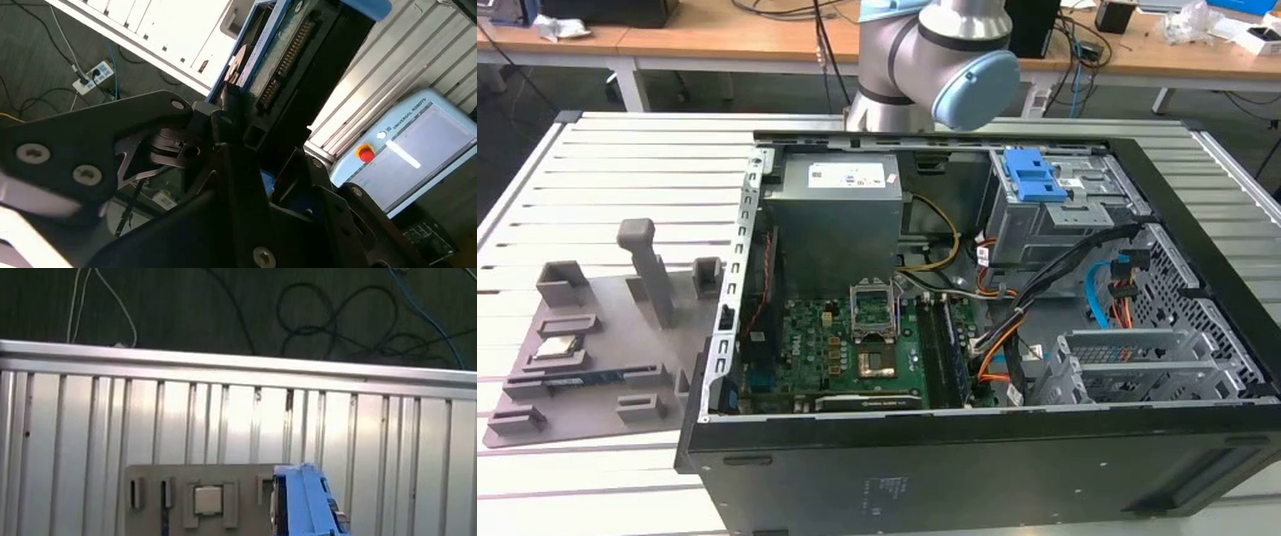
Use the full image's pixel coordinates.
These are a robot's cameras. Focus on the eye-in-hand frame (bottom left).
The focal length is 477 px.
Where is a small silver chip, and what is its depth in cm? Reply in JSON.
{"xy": [207, 499], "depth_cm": 56.4}
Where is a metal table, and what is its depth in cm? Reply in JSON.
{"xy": [474, 524], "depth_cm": 59.4}
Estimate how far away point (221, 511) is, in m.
0.567
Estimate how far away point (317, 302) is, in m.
1.443
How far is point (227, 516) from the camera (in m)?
0.566
